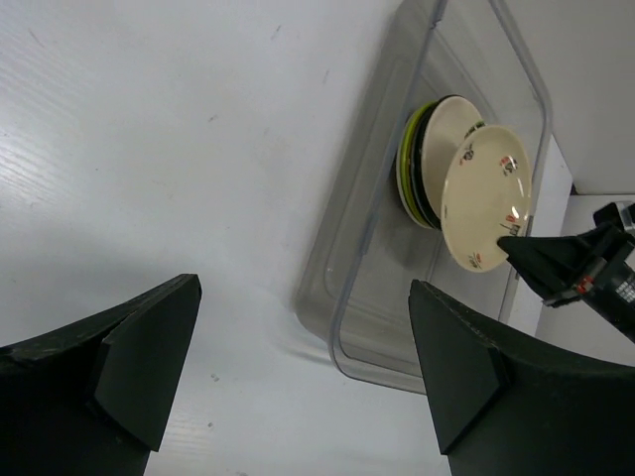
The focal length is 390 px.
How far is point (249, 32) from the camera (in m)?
0.315
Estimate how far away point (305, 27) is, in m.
0.354
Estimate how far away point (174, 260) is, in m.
0.293
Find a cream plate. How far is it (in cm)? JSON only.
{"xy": [486, 205], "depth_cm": 44.8}
